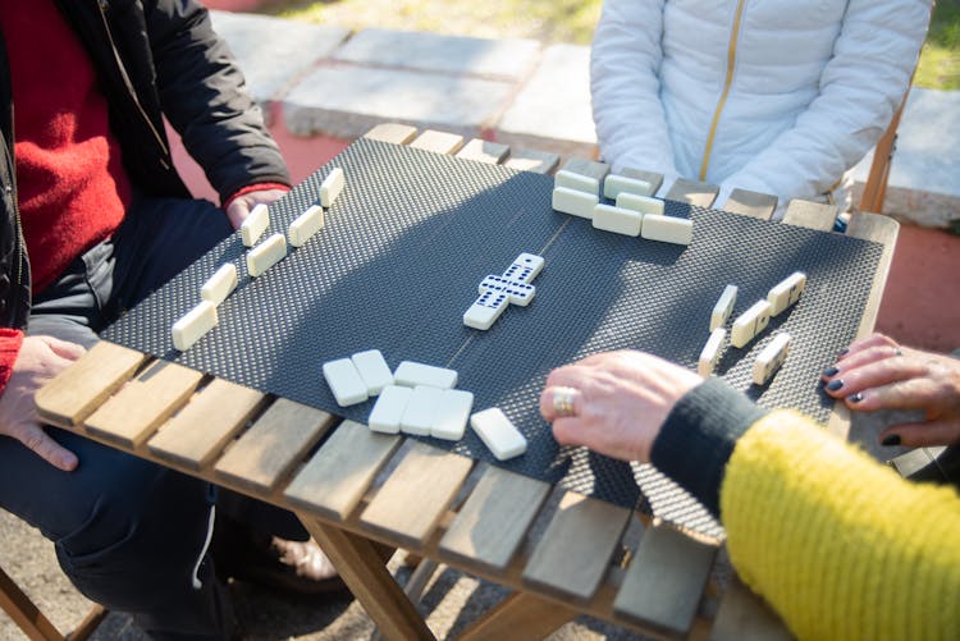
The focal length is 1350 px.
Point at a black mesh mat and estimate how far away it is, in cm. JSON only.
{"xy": [577, 306], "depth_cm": 111.1}
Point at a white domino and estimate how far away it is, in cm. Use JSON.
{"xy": [424, 375], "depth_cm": 103.2}
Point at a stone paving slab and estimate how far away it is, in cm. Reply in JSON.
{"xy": [391, 100], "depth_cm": 201.0}
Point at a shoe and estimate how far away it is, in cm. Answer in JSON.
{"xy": [273, 561], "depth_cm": 144.8}
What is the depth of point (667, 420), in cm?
94.2
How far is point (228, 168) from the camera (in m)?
1.46
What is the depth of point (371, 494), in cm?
98.4
